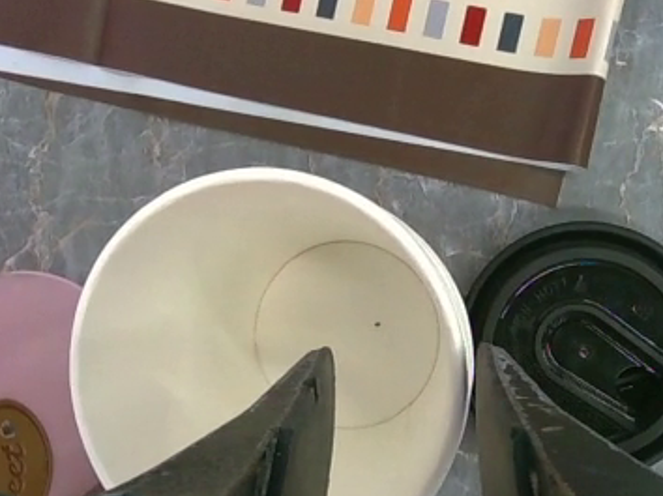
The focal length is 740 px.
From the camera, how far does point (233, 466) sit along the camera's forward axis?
87 millimetres

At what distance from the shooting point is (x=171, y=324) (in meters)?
0.186

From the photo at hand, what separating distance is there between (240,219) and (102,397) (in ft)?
0.167

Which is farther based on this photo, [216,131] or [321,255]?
[216,131]

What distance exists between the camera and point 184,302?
0.618ft

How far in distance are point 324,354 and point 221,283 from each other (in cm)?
6.3

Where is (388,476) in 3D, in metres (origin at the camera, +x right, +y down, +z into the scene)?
(0.014, 0.056, 0.178)

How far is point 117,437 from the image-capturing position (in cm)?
17.0

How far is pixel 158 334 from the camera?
183 mm

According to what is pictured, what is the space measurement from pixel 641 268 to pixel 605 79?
73 mm

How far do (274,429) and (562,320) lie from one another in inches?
6.50

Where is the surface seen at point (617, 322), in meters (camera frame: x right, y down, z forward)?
(0.096, 0.025, 0.238)

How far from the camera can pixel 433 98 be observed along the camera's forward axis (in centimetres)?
27.5

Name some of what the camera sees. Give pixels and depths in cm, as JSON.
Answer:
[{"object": "stacked brown paper cups", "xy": [216, 304], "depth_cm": 19.9}]

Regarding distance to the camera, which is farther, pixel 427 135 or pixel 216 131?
pixel 216 131

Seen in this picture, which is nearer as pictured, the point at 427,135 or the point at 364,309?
the point at 364,309

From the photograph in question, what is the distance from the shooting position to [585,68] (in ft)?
0.827

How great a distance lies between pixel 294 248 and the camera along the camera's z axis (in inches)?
8.05
